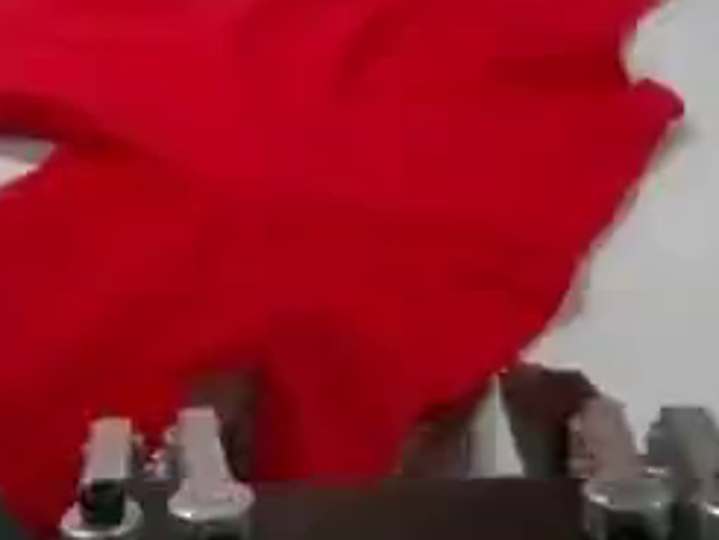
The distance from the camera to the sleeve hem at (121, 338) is 24 cm.
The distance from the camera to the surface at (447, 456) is 22 cm.
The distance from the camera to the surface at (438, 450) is 23 cm.
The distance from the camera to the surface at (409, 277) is 26 cm.
